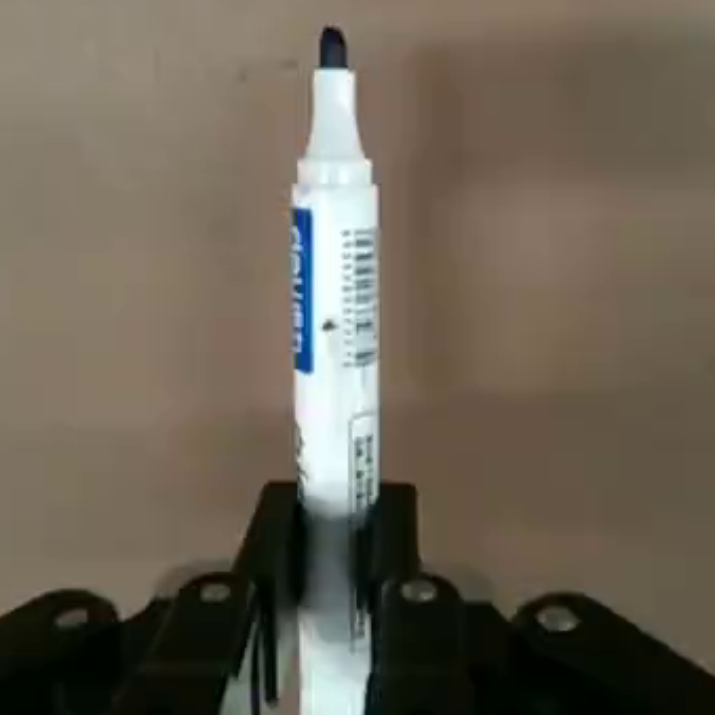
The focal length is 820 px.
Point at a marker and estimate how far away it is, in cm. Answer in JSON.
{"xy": [334, 275], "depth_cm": 13.2}
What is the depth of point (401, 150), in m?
0.177
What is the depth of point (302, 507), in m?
0.141
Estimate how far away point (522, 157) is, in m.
0.177
